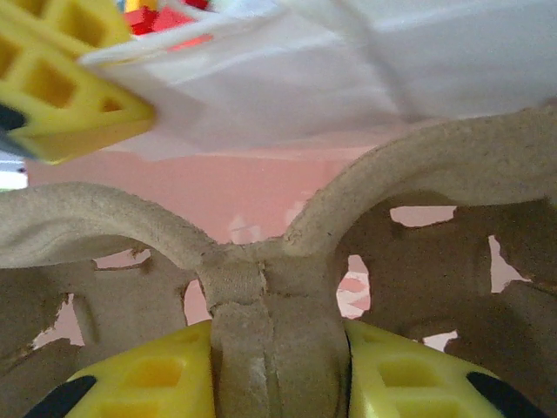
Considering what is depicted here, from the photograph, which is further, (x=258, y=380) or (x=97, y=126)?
(x=97, y=126)

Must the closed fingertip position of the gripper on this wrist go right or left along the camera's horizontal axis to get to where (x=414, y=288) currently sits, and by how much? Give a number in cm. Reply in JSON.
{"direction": "right", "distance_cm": 3.8}

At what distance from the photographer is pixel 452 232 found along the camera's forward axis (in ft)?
0.313

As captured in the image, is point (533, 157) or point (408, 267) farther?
point (408, 267)

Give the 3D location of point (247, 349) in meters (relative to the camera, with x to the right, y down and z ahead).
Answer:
(-0.005, 0.027, 0.066)

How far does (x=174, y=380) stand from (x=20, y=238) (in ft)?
0.150

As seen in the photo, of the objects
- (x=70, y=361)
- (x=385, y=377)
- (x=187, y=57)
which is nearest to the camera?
(x=385, y=377)

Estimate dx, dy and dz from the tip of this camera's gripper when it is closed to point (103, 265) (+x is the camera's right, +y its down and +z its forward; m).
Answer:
(-0.053, -0.019, 0.009)

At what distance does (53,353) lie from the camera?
10.8 centimetres

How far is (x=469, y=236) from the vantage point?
96 millimetres

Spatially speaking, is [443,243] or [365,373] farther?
[443,243]

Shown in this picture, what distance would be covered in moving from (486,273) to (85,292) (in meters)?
0.119

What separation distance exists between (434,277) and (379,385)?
0.154ft

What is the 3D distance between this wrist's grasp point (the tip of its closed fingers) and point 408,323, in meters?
0.038

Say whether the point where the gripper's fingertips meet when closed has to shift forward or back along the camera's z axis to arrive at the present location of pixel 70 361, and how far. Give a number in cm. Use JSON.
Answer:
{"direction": "forward", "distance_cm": 1.8}

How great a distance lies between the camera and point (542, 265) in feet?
0.298

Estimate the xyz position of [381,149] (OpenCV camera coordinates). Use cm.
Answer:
(2.0, -1.1, 6.4)

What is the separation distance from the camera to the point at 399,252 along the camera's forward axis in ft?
0.313

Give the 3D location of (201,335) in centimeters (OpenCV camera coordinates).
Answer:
(-1.7, 2.9, 8.0)

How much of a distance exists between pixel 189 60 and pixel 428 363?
0.291 feet

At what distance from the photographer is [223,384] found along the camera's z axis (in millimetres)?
65

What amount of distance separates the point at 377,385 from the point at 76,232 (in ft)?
0.227

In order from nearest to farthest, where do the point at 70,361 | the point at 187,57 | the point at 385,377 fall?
the point at 385,377, the point at 187,57, the point at 70,361

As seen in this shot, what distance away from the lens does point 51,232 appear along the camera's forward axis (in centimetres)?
7.4

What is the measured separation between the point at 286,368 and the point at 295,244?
0.081 feet

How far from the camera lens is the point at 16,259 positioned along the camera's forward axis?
0.079m

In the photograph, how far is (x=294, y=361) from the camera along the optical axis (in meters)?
0.067
